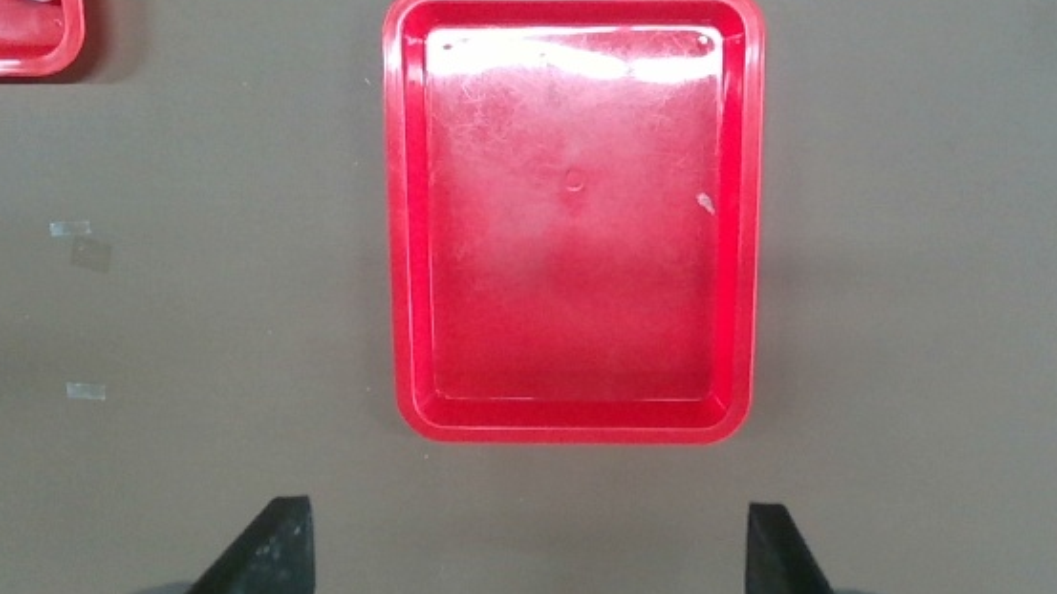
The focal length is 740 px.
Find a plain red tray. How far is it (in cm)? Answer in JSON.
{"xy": [574, 123], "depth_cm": 54.6}
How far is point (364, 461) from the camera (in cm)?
59.1
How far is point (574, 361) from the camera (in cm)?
57.4
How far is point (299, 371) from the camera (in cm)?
58.1
